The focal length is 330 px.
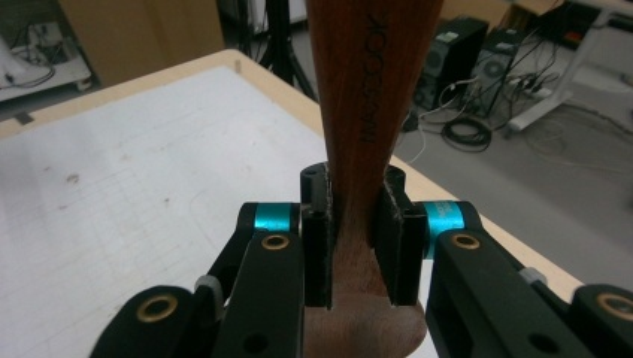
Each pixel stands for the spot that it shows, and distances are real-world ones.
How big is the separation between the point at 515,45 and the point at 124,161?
1681 mm

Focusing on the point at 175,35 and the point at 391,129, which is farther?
the point at 175,35

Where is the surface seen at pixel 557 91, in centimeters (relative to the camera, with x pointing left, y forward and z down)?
(-119.5, 159.5, -43.0)

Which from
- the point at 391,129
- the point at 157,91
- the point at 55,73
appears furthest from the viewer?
the point at 55,73

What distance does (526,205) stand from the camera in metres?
1.254

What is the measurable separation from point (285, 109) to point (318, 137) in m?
0.105

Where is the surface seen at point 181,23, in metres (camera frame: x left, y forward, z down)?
(0.747, 1.785, -0.861)

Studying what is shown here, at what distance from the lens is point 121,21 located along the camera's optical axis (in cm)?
163.0

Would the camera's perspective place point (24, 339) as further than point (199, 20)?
No

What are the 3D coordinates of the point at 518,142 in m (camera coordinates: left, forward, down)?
(-0.951, 1.516, -0.170)

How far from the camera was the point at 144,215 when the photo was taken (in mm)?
419

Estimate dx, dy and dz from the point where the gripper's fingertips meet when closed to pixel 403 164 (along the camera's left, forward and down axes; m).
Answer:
(-0.124, 0.380, -0.027)

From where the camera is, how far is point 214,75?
67.9 cm

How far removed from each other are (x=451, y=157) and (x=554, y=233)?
484 millimetres

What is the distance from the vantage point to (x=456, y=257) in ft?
0.206

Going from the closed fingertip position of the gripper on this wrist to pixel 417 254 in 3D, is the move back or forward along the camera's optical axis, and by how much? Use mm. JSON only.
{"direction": "back", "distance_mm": 34}

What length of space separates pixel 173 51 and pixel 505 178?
1834mm

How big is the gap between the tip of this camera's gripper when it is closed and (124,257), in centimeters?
36.2

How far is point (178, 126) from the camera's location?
0.555m

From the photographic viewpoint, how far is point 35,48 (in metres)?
1.866

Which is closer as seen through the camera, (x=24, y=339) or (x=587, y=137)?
(x=24, y=339)

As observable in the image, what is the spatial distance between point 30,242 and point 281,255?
0.477 metres

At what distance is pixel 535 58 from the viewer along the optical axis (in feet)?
6.875

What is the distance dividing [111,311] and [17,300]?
10.4 cm

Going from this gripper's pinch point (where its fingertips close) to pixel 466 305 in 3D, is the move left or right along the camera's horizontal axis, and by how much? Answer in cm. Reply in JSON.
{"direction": "right", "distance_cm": 1.7}

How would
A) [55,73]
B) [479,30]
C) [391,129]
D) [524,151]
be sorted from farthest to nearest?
[55,73] > [479,30] > [524,151] > [391,129]

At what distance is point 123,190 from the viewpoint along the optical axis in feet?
1.478
